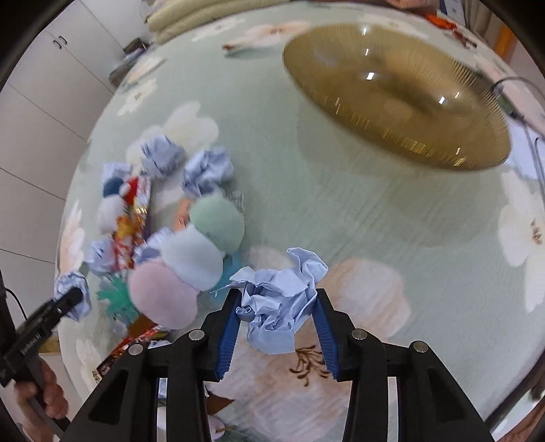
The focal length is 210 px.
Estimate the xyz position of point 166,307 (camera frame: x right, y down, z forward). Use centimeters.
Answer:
(-7.3, 4.5, 12.2)

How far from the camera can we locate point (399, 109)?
0.617ft

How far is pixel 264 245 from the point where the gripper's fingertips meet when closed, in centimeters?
6.6

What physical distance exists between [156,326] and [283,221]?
15.7 cm

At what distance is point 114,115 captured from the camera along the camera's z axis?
371 mm

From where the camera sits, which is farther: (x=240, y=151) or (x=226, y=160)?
(x=240, y=151)

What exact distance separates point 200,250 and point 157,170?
147 mm

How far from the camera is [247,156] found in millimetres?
215

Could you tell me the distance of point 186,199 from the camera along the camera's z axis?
0.644 feet

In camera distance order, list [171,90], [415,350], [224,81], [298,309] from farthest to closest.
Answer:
1. [171,90]
2. [224,81]
3. [298,309]
4. [415,350]

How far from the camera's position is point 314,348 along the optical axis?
6.10 inches

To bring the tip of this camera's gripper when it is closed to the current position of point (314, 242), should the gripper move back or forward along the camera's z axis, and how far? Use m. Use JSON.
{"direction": "forward", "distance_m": 0.048}

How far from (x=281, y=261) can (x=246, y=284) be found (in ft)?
0.231

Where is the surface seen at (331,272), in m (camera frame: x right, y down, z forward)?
(0.047, 0.026, 0.168)

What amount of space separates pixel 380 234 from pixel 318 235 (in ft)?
0.180

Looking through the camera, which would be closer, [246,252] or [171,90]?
[246,252]

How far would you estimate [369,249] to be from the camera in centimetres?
16.5

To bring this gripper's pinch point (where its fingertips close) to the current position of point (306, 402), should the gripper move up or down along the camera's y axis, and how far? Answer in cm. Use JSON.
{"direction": "down", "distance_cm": 10.4}

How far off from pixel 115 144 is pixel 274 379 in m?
0.490

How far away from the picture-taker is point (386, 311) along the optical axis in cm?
14.9

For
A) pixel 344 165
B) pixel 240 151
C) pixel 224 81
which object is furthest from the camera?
pixel 224 81

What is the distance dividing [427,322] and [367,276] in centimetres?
7.3

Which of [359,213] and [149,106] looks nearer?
[359,213]

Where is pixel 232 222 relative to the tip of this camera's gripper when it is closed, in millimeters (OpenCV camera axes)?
(-34, -51, 34)

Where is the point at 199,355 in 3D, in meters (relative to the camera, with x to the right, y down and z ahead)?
(-0.029, 0.044, 0.069)

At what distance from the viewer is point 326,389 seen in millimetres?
142

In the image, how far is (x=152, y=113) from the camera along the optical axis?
0.993 ft
